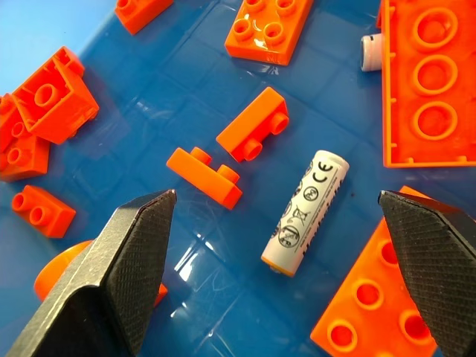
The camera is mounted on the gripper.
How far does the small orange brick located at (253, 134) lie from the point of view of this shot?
I'd say 13 cm.
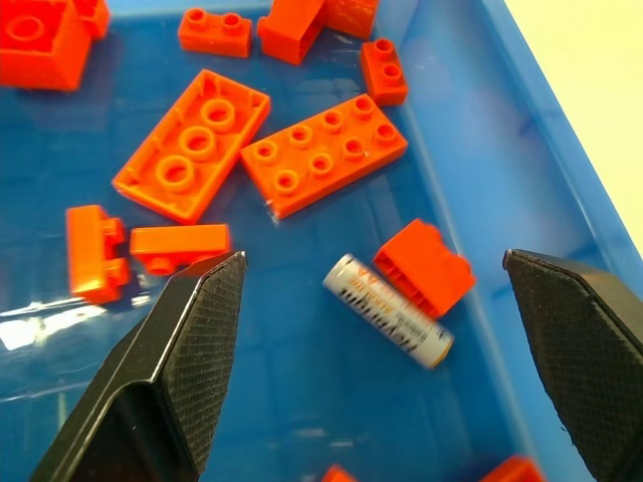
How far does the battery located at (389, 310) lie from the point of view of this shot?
I'd say 14 cm.
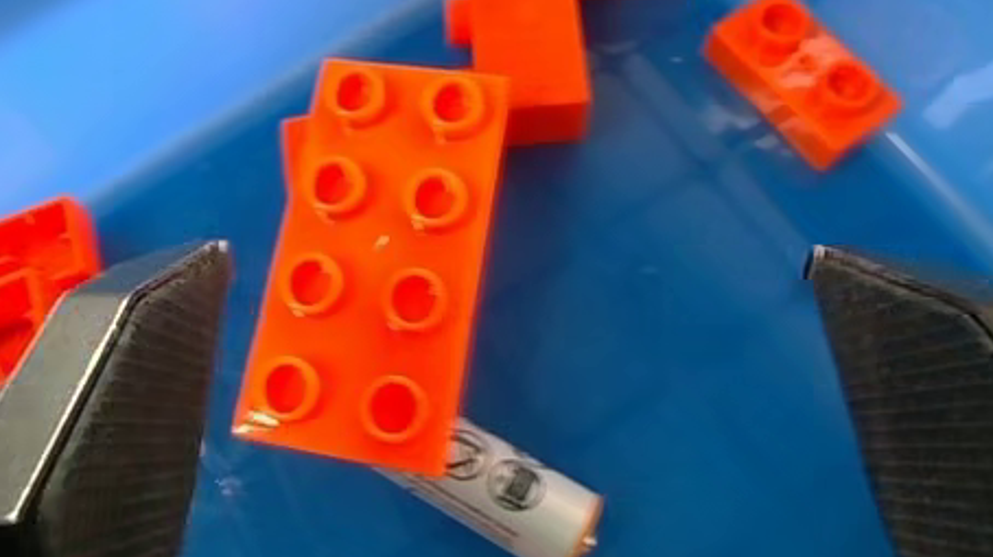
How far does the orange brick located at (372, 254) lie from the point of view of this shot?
I'd say 13 cm.
